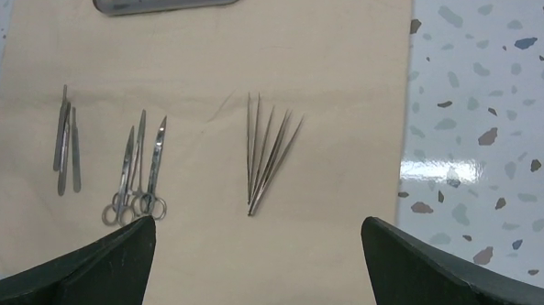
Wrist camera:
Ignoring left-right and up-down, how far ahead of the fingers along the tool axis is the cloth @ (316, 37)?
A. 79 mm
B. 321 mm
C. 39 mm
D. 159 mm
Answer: B.
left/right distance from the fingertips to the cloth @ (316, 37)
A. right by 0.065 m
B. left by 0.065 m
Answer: A.
